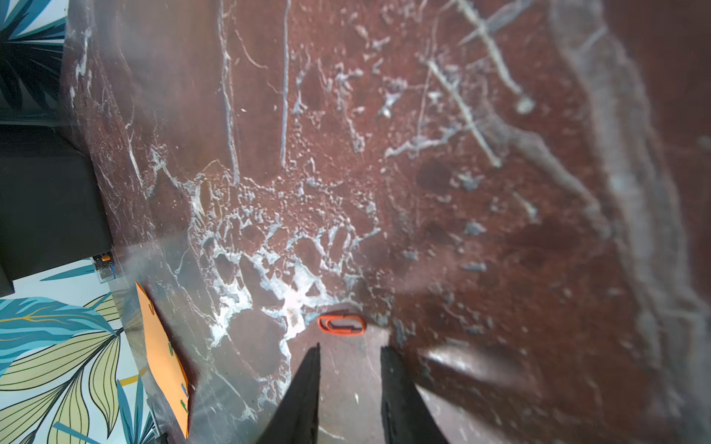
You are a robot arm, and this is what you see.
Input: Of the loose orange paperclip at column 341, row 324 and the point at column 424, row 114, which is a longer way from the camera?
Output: the loose orange paperclip at column 341, row 324
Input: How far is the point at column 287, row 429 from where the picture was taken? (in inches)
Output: about 2.4 inches
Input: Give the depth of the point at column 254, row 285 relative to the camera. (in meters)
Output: about 0.149 meters
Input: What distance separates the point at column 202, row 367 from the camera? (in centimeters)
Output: about 25.4 centimeters
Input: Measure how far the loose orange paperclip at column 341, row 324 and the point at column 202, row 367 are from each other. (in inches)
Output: about 9.0 inches
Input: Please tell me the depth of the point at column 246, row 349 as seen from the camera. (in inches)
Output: about 7.0 inches
